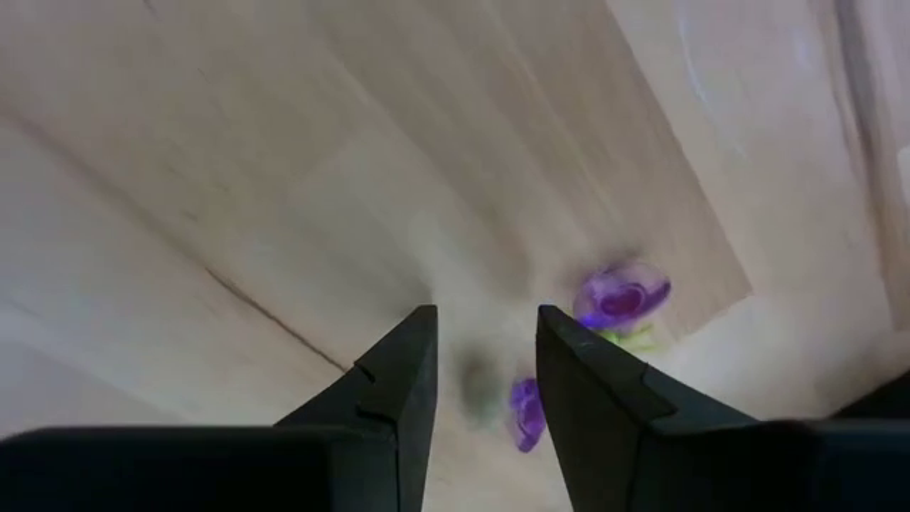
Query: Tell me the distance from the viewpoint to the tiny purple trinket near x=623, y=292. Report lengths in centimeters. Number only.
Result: 11.5
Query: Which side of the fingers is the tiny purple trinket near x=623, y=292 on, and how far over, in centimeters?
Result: right 3.2
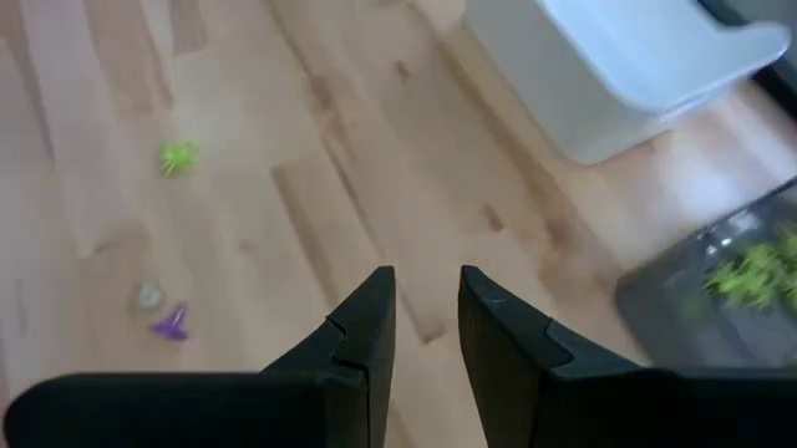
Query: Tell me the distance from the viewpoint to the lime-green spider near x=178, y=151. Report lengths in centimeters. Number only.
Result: 28.6
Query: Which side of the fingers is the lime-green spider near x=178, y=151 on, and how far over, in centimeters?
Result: left 16.6
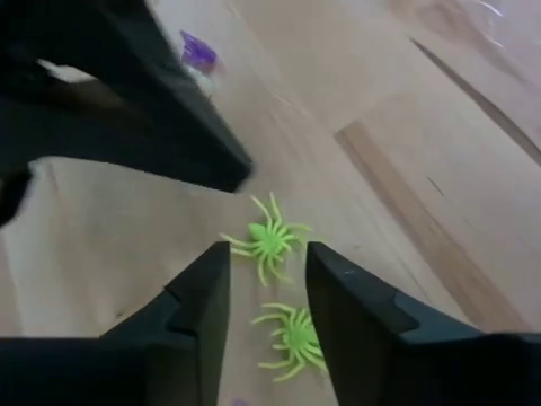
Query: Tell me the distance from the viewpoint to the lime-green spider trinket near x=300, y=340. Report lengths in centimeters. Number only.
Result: 12.5
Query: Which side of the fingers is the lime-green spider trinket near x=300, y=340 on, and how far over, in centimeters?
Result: right 1.0
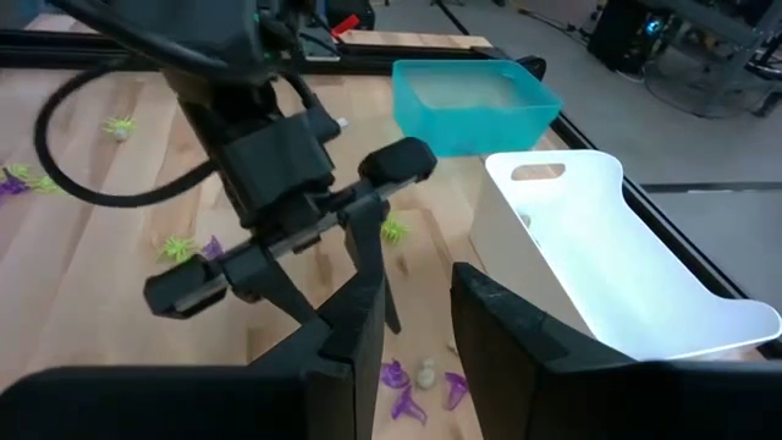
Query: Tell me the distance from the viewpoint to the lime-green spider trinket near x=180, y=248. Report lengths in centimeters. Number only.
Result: 32.4
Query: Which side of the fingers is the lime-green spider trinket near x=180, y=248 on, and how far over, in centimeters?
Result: left 18.2
